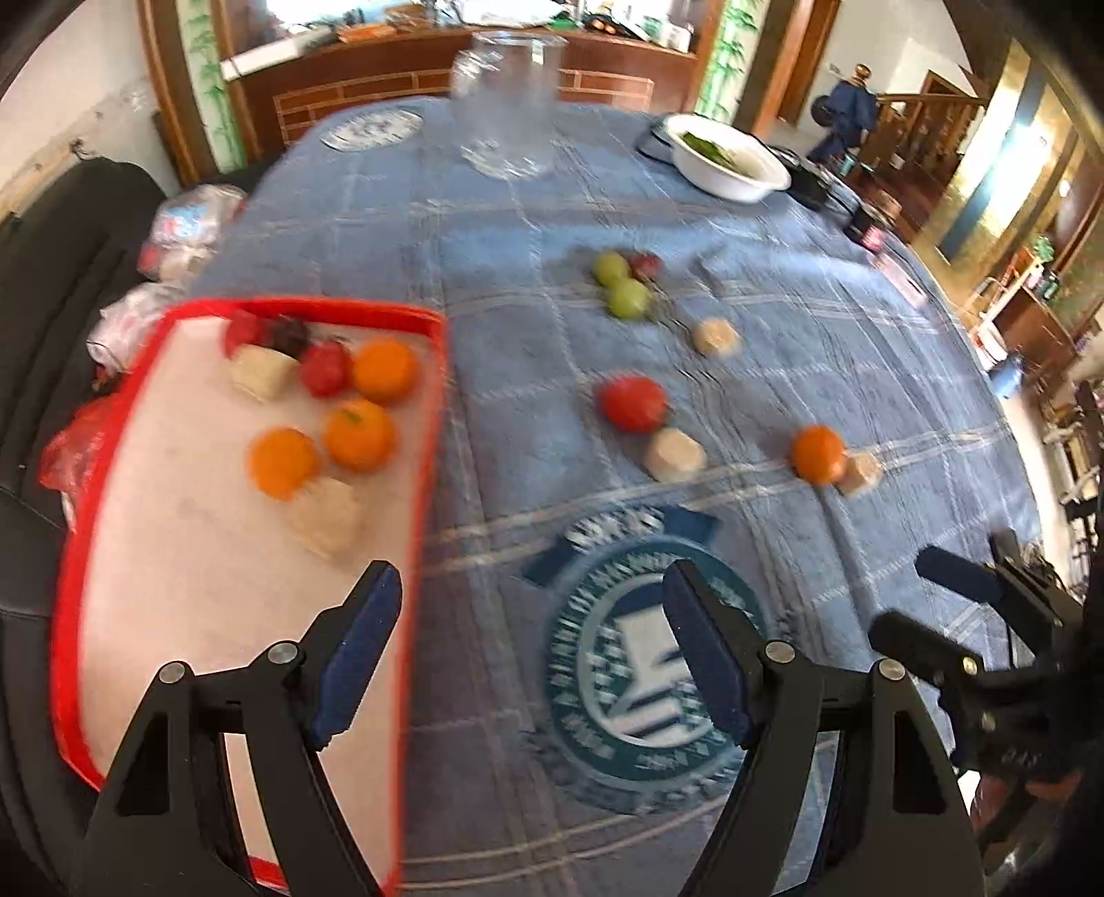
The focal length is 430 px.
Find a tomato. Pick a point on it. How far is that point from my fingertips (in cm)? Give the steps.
Where the fingertips would meet: pixel (529, 564), depth ≈ 13.1 cm
Tomato: pixel (634, 403), depth ≈ 21.2 cm
Forward = object depth − fingertip depth = 21.2 − 13.1 = 8.1 cm
Right of the fingertips ≈ 5.3 cm
Down from the fingertips ≈ -6.0 cm
Straight-line distance = √(forward² + right² + down²) = √(8.1² + 5.3² + (-6.0)²) = 11.4 cm
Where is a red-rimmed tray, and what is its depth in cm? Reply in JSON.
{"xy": [181, 562], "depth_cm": 16.2}
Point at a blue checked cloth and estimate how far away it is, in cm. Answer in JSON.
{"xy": [400, 222], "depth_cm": 30.3}
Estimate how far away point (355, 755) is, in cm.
14.1
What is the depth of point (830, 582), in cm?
19.5
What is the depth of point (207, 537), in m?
0.171
